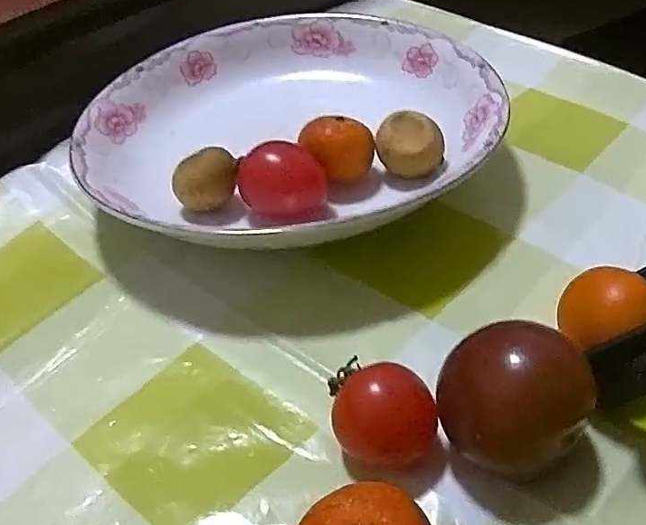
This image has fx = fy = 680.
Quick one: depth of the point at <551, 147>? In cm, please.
Approximately 29.9 centimeters.
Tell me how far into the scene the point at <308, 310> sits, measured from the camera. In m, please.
Approximately 0.235 meters.
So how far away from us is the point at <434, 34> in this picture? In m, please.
Approximately 0.317 meters.
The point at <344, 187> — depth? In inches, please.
Approximately 10.8 inches.
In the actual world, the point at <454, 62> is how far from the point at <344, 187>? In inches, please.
Approximately 3.5 inches.
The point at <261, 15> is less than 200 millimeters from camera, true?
No.
